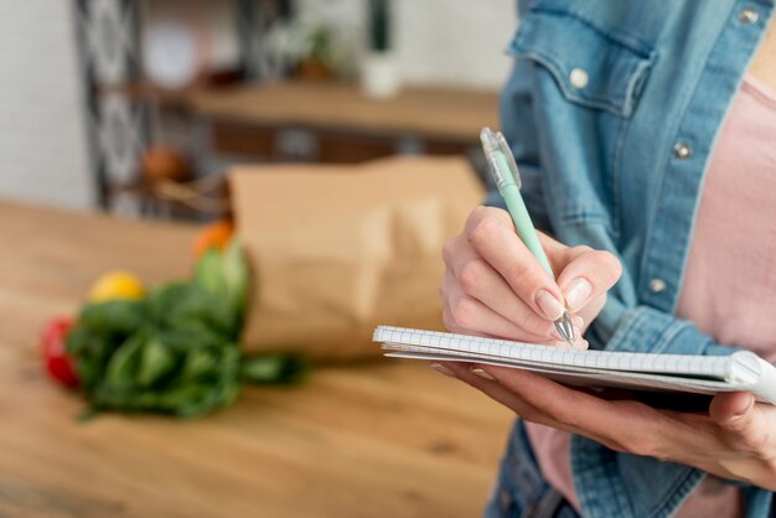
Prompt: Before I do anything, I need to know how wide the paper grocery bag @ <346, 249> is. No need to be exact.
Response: 0.3 m

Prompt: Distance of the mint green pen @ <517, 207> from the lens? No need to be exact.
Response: 0.9 m

